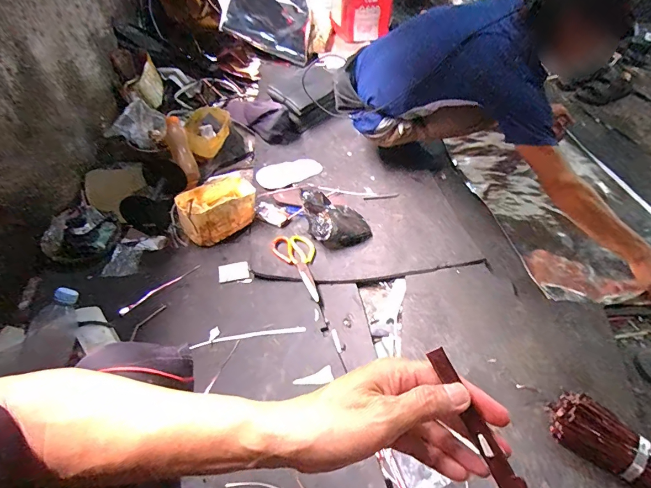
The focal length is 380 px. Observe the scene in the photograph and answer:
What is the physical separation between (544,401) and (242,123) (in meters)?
1.185

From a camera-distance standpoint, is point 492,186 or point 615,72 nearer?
point 492,186

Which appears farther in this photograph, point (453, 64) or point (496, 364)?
point (453, 64)

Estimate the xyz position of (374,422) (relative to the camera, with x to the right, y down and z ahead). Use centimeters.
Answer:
(3.1, 11.2, 23.9)

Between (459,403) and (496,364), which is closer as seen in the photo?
(459,403)

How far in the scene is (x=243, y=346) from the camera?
772mm

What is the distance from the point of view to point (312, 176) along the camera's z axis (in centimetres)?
125.6

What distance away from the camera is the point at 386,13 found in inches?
72.26

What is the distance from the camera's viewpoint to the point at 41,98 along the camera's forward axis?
973 mm

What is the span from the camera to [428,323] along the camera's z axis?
0.830m

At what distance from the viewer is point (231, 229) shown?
3.332ft

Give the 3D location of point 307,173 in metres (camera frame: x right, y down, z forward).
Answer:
(-0.059, -0.234, 1.256)

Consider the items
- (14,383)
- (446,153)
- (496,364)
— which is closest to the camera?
(14,383)

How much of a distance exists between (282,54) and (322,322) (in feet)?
4.643

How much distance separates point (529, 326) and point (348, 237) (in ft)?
1.549

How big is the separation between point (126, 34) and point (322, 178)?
885 millimetres

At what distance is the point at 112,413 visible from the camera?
0.909 feet

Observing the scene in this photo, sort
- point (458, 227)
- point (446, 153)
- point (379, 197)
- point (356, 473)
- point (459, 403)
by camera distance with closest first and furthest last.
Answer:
point (459, 403)
point (356, 473)
point (458, 227)
point (379, 197)
point (446, 153)

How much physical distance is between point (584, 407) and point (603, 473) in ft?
0.322

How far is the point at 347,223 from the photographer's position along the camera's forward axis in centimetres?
101.9

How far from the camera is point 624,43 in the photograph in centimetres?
175.6

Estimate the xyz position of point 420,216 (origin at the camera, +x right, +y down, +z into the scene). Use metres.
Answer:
(0.281, -0.081, 1.117)

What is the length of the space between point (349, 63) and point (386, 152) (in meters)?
0.327
